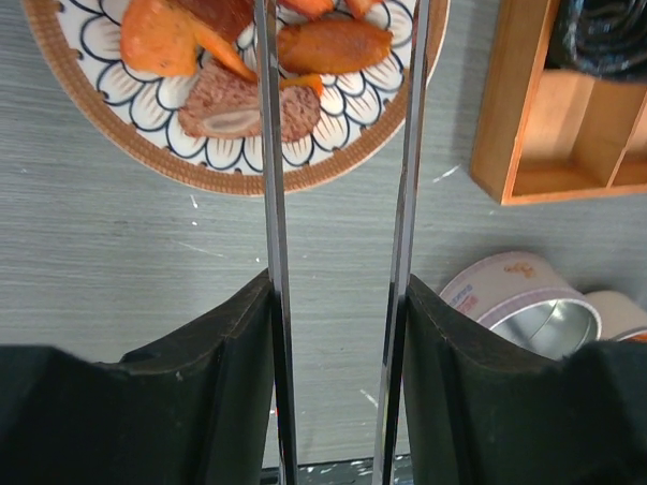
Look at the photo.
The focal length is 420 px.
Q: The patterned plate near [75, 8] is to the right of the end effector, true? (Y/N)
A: N
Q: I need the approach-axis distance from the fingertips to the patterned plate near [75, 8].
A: 128 millimeters
